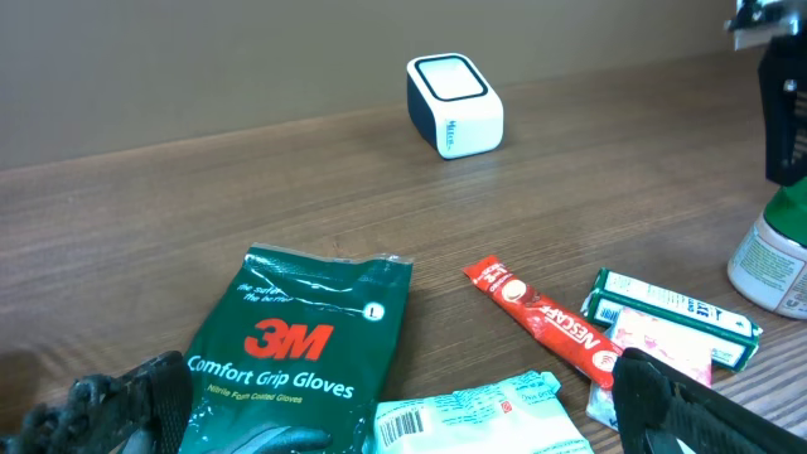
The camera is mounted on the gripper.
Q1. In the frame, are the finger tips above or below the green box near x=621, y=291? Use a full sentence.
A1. The finger tips appear below the green box near x=621, y=291 in the frame.

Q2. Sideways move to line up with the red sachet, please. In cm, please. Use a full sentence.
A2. Taken left-right from the claw, the red sachet is located 9.8 centimeters right.

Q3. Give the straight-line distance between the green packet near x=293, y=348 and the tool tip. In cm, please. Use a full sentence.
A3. The green packet near x=293, y=348 is located 18.4 centimeters from the end effector's fingertips.

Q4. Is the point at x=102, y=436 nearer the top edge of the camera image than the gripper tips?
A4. No.

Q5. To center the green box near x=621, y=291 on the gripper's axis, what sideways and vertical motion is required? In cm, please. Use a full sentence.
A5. The sideways and vertical offset from the gripper's axis to the green box near x=621, y=291 is 14.8 centimeters right and 9.0 centimeters down.

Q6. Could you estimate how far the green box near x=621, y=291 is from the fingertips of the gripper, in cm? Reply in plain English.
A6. Straight-line range from the fingertips to the green box: 23.6 centimeters.

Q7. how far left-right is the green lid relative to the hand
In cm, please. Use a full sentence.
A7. Relative to the jaws, the side-to-side position of the green lid is 25.5 centimeters right.

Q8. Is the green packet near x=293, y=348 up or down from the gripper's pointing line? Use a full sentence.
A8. In the gripper's frame, pointing straight at the green packet near x=293, y=348 requires the gripper to move down.

